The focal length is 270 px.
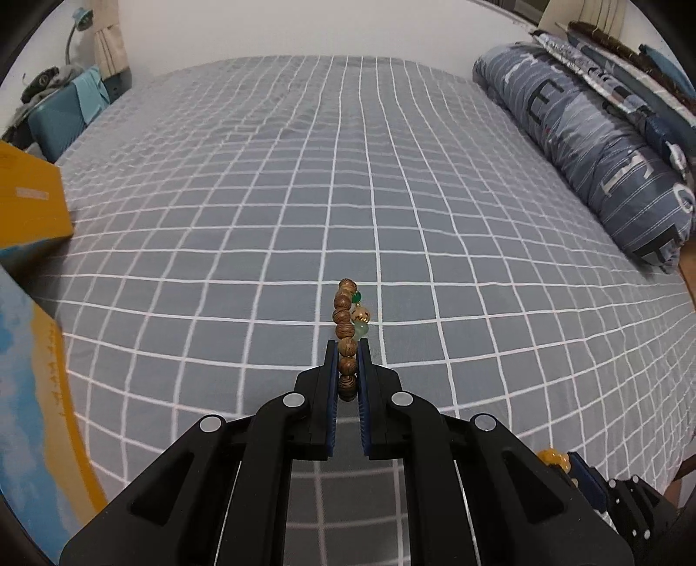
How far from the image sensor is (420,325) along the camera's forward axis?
0.21 m

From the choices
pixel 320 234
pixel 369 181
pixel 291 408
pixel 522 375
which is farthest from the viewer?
pixel 369 181

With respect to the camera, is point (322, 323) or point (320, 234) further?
point (320, 234)

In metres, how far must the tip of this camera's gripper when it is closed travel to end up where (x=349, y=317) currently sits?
0.02

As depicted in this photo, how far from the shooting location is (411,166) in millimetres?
373

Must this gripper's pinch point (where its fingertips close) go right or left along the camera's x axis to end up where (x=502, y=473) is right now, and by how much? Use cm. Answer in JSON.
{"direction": "right", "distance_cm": 3.5}

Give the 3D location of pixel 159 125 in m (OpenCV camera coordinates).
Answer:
(-0.452, -0.388, 0.442)

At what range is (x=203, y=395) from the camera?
0.15 meters

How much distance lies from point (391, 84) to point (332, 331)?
29.29 inches

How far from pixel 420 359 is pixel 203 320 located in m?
0.17

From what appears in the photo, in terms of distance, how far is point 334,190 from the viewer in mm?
308

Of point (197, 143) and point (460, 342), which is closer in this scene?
point (460, 342)

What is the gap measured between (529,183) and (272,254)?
1.609 ft

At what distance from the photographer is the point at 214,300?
0.664ft

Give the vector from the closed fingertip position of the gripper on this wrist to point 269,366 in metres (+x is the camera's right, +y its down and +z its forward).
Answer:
(-0.053, 0.021, 0.044)

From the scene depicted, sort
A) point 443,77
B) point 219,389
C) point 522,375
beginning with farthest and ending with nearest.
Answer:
point 443,77 → point 522,375 → point 219,389

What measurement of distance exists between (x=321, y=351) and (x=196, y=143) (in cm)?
44.2

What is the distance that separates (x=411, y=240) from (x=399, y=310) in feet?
0.29

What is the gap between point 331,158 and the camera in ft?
1.18

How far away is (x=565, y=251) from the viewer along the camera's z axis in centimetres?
29.2

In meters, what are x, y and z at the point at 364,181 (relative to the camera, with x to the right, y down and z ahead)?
(0.023, -0.134, 0.327)

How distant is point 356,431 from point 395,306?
0.10m

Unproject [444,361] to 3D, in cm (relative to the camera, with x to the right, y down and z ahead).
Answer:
(7.4, 5.7, 18.9)

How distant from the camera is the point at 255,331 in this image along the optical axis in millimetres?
190

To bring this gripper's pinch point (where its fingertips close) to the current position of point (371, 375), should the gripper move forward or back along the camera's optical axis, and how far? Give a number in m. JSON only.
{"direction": "back", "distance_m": 0.041}

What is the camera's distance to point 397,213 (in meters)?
0.29

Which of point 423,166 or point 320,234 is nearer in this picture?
point 320,234
